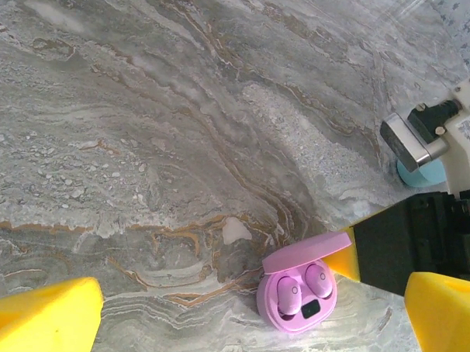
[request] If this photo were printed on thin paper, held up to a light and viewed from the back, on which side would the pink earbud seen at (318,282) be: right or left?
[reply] Left.
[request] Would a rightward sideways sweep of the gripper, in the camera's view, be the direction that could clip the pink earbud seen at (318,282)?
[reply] Yes.
